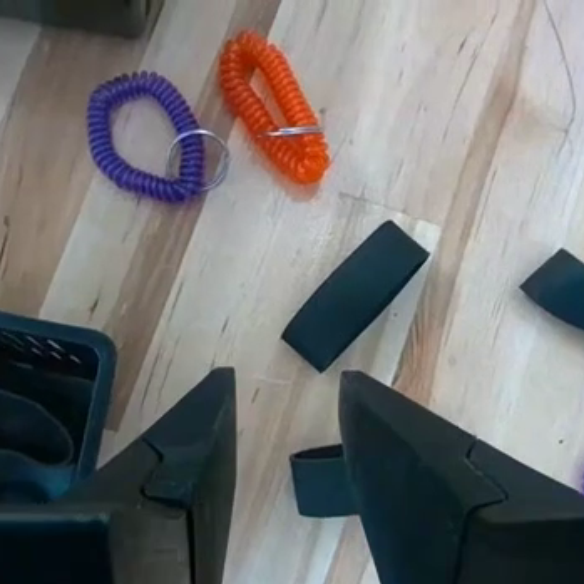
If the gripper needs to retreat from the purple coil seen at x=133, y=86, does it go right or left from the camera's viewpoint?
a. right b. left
a
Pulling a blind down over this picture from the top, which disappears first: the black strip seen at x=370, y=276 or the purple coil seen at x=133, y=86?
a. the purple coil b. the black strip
a
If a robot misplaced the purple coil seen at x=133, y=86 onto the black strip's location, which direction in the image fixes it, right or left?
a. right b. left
b
